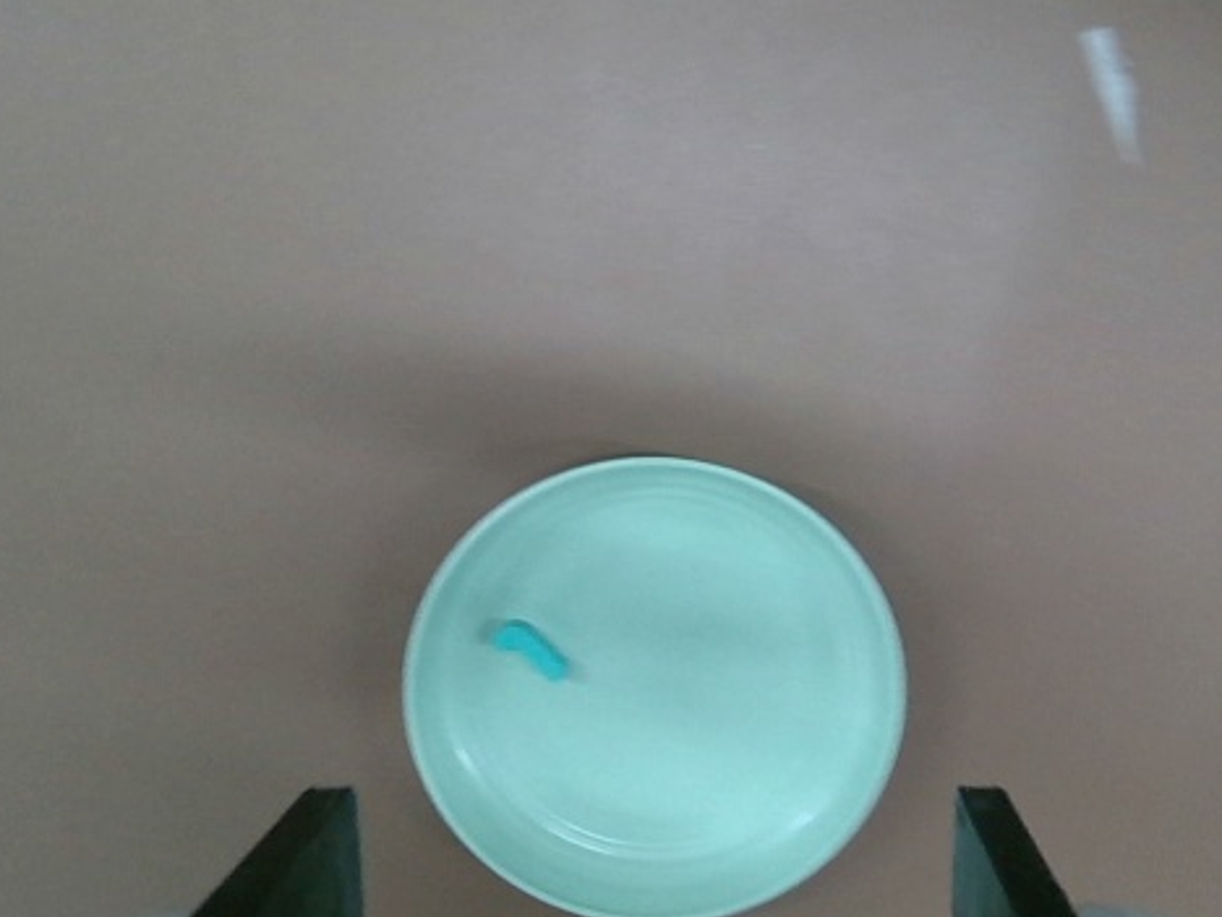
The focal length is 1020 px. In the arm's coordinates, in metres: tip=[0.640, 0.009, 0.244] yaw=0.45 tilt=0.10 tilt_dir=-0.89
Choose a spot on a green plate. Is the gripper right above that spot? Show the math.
Green plate: pixel (654, 677)
Spot straight below the gripper: (683, 475)
Gap right in the image ≈ -0.015 m
Gap up in the image ≈ -0.089 m
Image right, in the arm's axes = (cos(yaw), sin(yaw)) = (cos(0.45), sin(0.45)) = (0.900, 0.435)
Image up, in the arm's axes = (-sin(yaw), cos(yaw)) = (-0.435, 0.900)
Move = gap right · image right + gap up · image up = -0.015 · (0.900, 0.435) + (-0.089) · (-0.435, 0.900) = (0.025, -0.087) m
Goal = tip + move = (0.640, 0.009) + (0.025, -0.087) = (0.665, -0.078) m
Distance to move = √(0.025² + (-0.087)²) = 0.091 m
Lined up (within 0.02 m)? 0.091 ≥ 0.02, so no
